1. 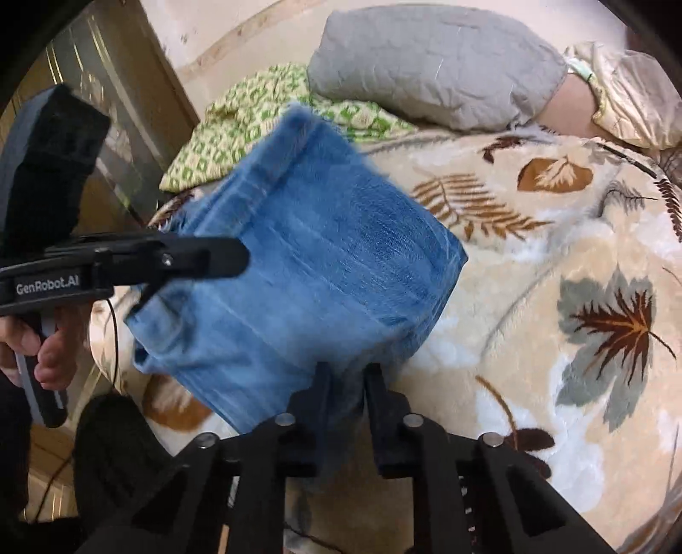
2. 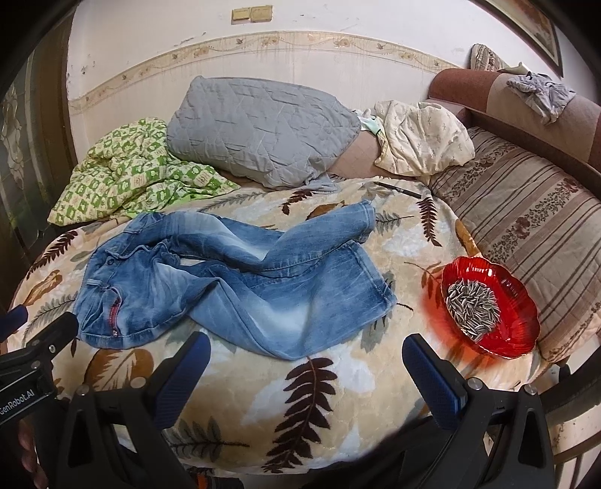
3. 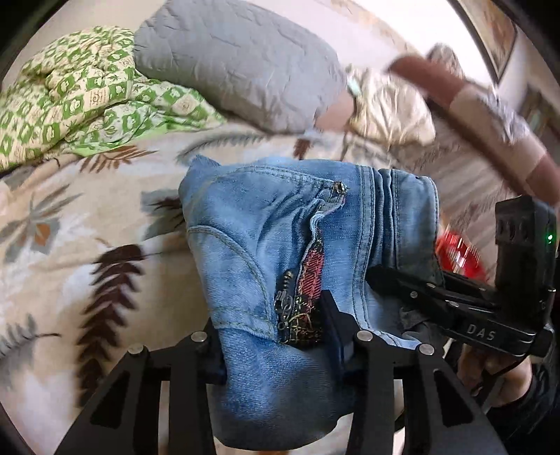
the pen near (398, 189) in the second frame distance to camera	0.63 m
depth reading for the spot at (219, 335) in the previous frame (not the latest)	0.26 m
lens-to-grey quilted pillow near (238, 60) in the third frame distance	0.33 m
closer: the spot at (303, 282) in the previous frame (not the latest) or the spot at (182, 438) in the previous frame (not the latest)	The spot at (182, 438) in the previous frame (not the latest)
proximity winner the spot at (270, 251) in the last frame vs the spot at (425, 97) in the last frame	The spot at (270, 251) in the last frame
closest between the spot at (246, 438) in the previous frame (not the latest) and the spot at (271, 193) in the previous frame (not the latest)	The spot at (246, 438) in the previous frame (not the latest)
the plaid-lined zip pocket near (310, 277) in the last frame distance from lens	0.12 m
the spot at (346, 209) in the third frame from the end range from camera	0.12 m
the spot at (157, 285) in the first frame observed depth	0.10 m
